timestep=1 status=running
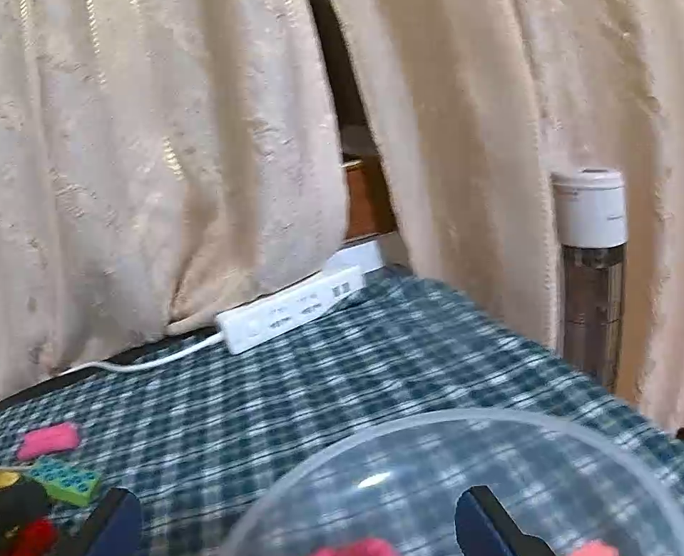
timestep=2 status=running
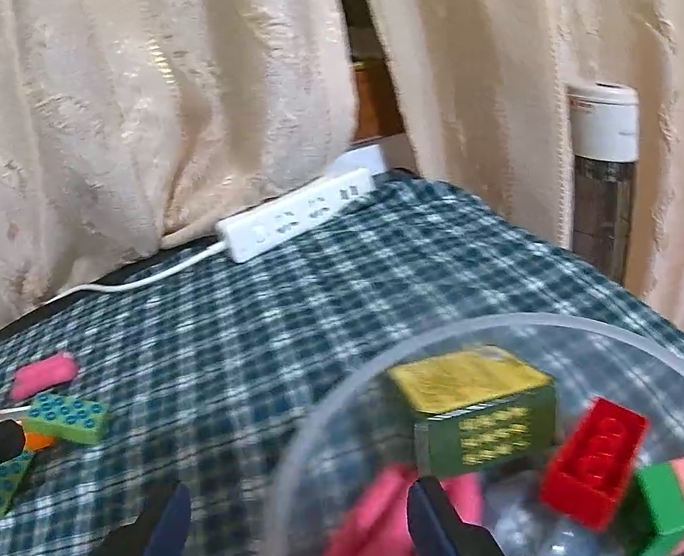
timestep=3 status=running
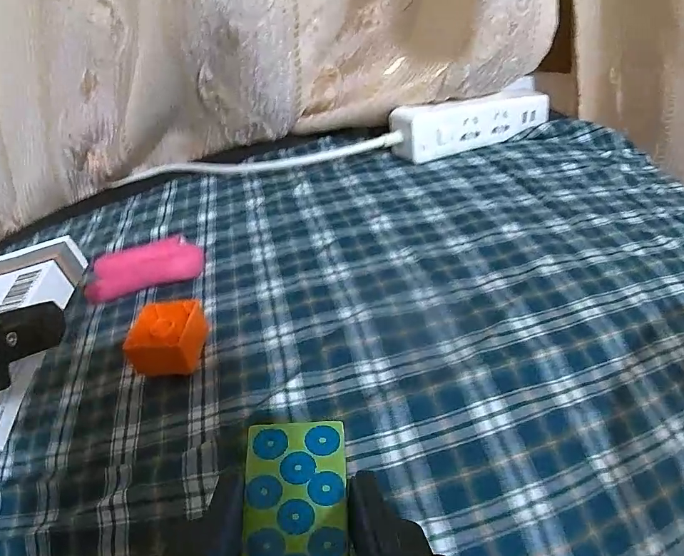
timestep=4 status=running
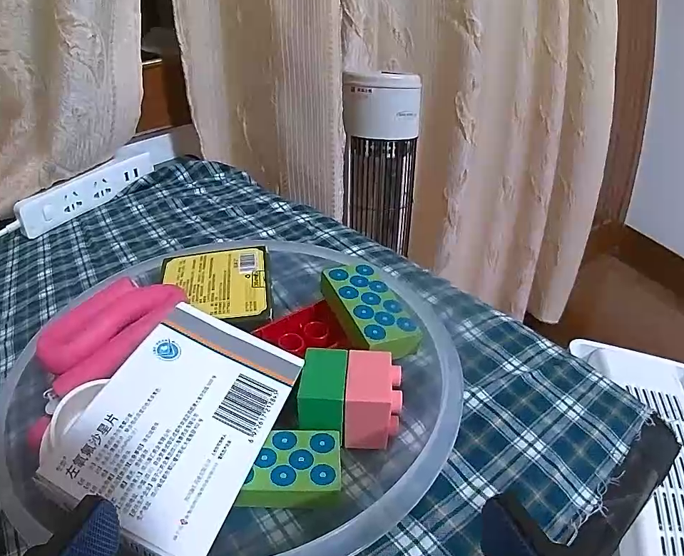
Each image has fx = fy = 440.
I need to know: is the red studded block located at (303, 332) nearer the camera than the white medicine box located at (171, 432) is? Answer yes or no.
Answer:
no
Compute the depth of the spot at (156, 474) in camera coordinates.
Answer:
121 mm
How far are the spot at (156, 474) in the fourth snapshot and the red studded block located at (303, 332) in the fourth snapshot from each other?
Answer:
111 mm
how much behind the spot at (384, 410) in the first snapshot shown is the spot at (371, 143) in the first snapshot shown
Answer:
277 mm
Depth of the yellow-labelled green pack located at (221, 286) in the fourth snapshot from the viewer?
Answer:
235 mm
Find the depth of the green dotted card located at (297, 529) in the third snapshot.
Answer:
101 mm
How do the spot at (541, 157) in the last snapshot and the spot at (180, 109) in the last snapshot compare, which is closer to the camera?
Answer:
the spot at (180, 109) in the last snapshot
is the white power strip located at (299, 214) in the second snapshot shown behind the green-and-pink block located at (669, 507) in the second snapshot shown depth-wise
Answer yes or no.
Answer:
yes
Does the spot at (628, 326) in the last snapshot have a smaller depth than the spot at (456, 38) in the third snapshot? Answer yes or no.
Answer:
no
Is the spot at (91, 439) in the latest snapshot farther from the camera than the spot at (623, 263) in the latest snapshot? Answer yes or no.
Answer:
no
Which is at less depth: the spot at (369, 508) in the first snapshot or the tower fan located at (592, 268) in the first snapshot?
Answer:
the spot at (369, 508) in the first snapshot
